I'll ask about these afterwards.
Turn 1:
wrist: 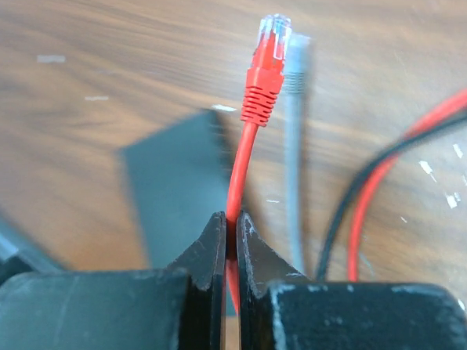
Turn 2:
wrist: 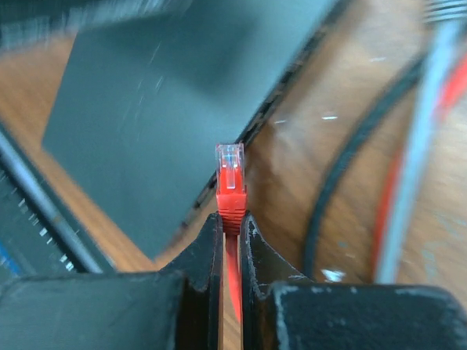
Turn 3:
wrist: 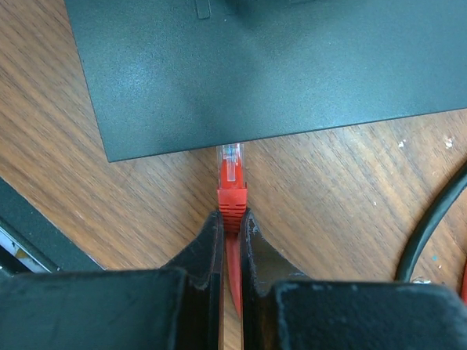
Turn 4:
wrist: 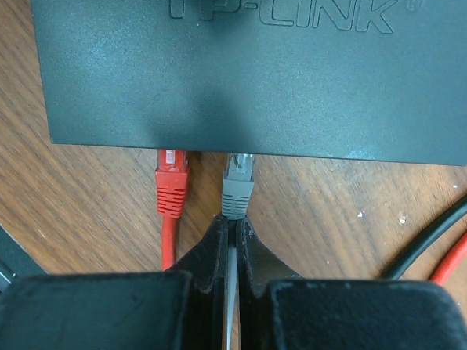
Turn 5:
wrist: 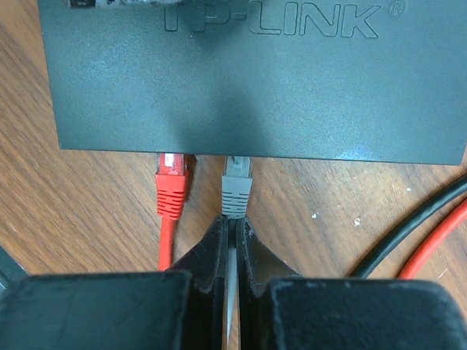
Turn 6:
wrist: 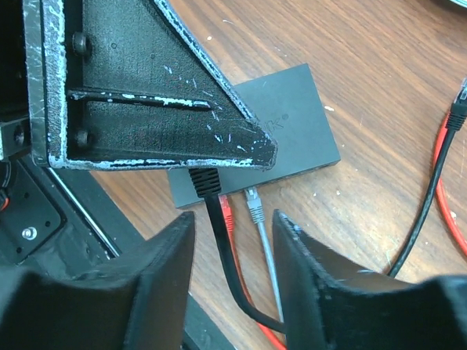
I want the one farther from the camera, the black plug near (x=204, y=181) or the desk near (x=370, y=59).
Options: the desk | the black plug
the desk
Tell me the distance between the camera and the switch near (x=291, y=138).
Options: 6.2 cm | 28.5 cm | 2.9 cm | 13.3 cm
28.5 cm
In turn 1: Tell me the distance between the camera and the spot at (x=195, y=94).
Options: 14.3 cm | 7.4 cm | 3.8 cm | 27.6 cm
27.6 cm
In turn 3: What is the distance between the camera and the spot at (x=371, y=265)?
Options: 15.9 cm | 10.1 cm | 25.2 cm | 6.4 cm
15.9 cm
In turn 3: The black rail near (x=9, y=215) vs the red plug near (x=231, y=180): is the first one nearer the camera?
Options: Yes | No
No
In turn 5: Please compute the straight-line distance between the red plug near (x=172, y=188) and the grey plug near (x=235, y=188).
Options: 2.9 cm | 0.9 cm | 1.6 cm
2.9 cm
